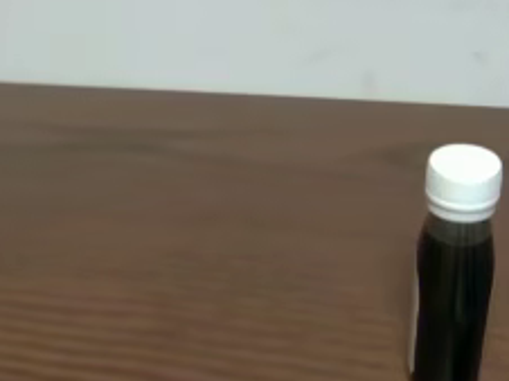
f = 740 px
Input: Given a 6.9 cm finger opening, is the white ribbed cap seen at [465, 167] narrow enough?
Output: Yes
Input: Which way, right or left, should the white ribbed cap seen at [465, 167] be shifted to be centred horizontally in the image?
Output: left
